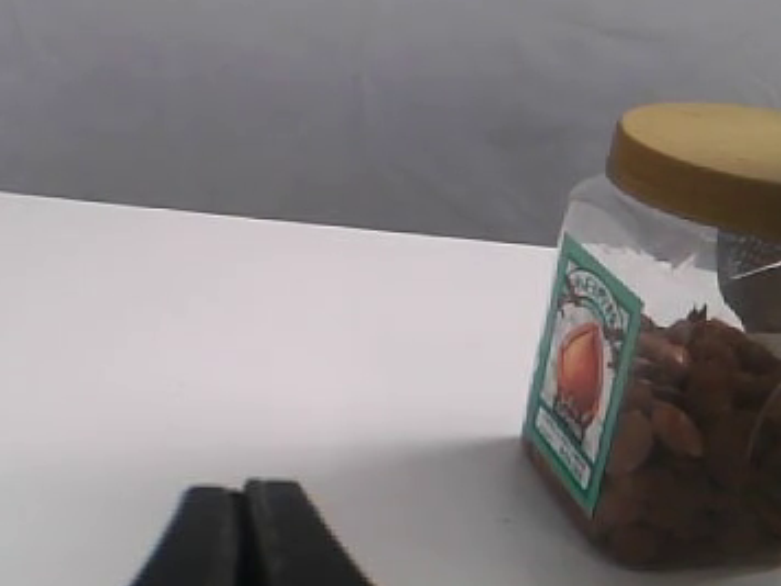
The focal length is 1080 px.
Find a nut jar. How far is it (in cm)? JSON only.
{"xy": [727, 277], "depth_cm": 33.9}
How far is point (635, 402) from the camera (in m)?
0.370
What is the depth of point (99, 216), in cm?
66.7
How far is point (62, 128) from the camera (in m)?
0.883
